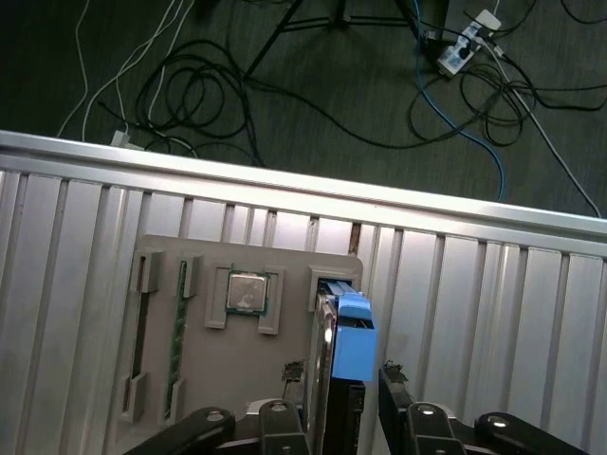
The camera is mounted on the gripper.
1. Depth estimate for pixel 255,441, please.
About 10.6 cm
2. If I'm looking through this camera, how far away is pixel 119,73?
About 120.0 cm
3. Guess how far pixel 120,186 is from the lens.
About 35.2 cm
